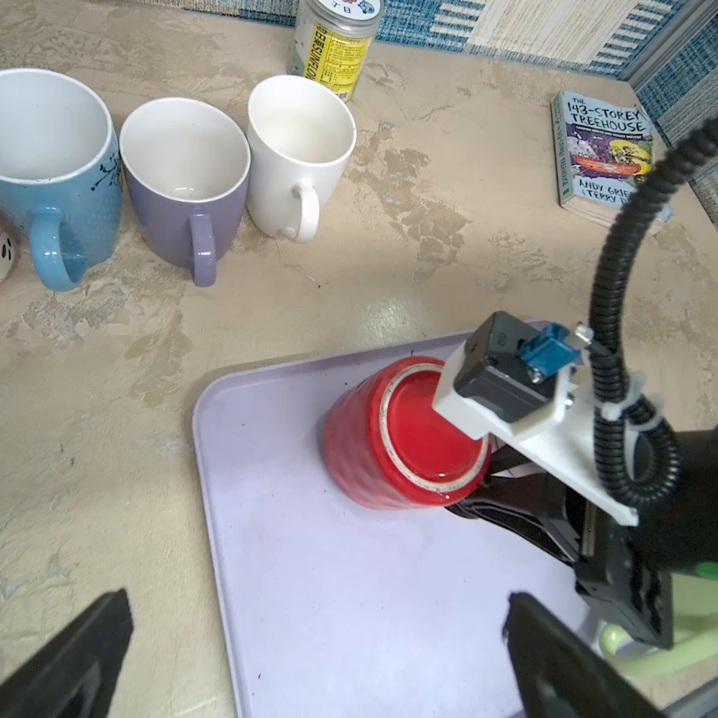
> Is it true that the lavender mug located at 183,145 is anywhere but the right half of the image?
A: no
B: yes
B: yes
> If the photo were rotated 180 degrees, would the white mug located at 303,128 be to the left or right of the lavender mug located at 183,145?
A: right
B: left
B: left
